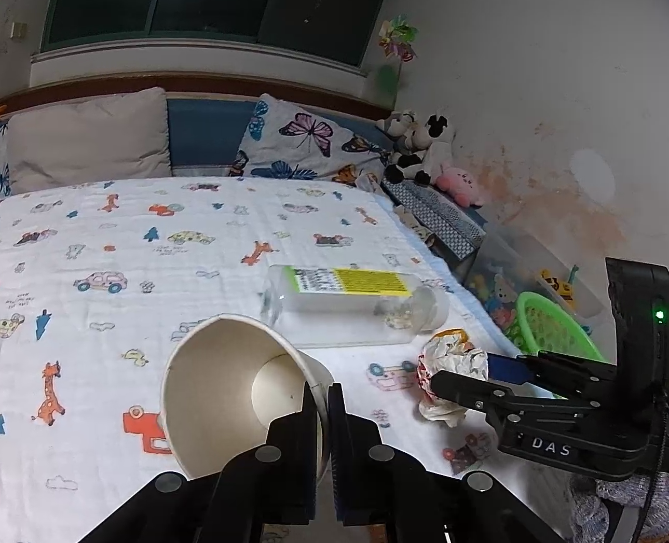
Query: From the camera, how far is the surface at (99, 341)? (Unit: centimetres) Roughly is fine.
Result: 18 cm
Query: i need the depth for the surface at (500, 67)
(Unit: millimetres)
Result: 1024 mm
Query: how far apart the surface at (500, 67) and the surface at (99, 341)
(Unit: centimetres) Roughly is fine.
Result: 154 cm
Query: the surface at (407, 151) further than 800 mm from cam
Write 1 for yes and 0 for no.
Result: 1
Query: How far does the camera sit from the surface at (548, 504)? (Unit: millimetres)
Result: 168 mm
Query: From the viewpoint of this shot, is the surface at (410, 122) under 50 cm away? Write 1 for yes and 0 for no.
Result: 0
